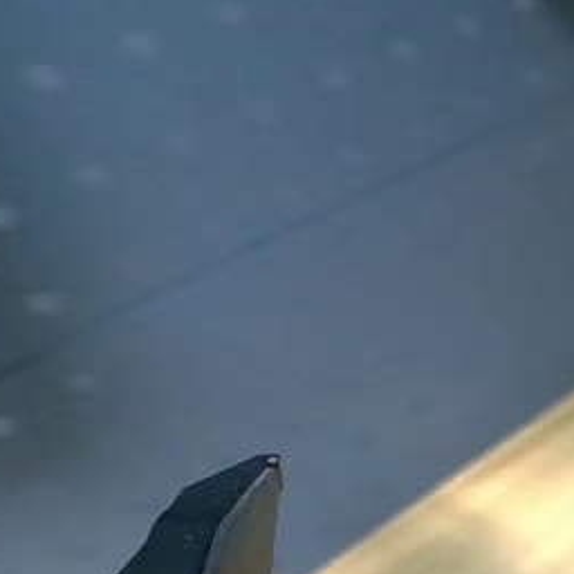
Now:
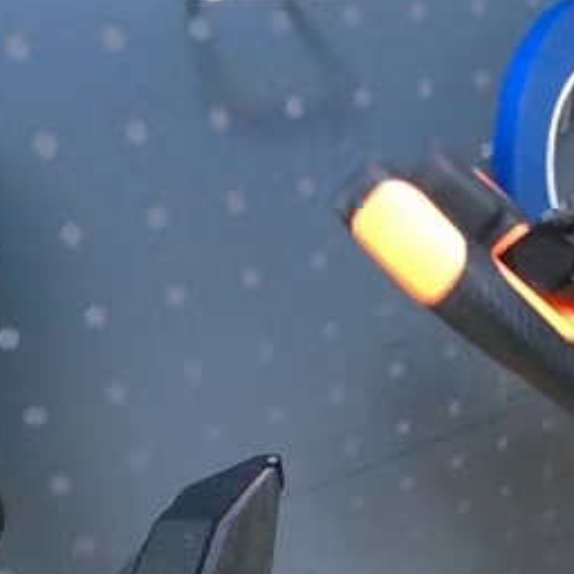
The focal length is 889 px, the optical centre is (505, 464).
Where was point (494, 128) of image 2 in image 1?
out of view
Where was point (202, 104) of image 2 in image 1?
out of view
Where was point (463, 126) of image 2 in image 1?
out of view
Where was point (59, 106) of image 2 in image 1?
out of view
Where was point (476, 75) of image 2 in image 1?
out of view
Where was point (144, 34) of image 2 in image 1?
out of view
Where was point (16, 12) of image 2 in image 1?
out of view
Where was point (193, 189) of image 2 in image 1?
out of view
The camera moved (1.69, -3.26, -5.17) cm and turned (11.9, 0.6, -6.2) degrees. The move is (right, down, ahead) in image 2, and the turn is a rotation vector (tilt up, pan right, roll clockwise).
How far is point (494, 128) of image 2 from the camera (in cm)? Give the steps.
In image 1: out of view, so can't triangulate
Depth ≈ 31.1 cm
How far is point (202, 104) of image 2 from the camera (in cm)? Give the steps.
In image 1: out of view, so can't triangulate
Depth ≈ 24.7 cm
